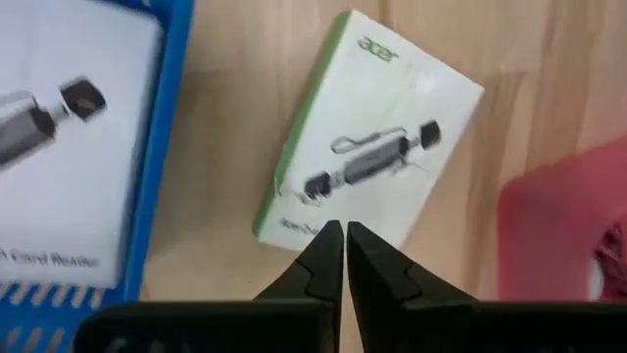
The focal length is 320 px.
(1) I'd like the distance from the camera to the white box at (372,147). Answer in cm.
Solution: 15.8
(2) I'd like the distance from the camera to point (78,200). Answer in cm.
Solution: 13.0
(3) I'd like the distance from the camera to point (575,246). Answer in cm.
Solution: 15.8
(4) I'd like the distance from the camera to point (296,252). Answer in cm.
Solution: 18.3
(5) I'd like the distance from the camera to point (118,68). Answer in cm.
Solution: 11.8
